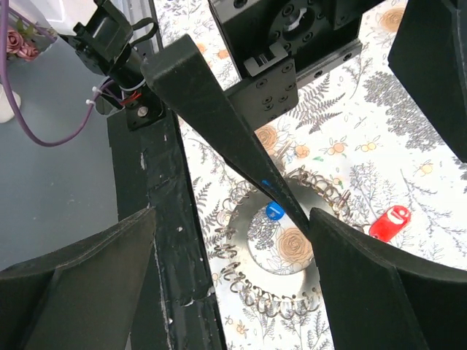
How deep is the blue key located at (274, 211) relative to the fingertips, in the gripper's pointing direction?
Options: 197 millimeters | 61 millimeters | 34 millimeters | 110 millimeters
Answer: 110 millimeters
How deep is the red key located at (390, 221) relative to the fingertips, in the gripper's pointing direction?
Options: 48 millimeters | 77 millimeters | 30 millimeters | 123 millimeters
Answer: 77 millimeters
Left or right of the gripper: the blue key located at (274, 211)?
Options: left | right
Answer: right
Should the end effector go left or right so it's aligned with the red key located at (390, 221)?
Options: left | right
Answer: right
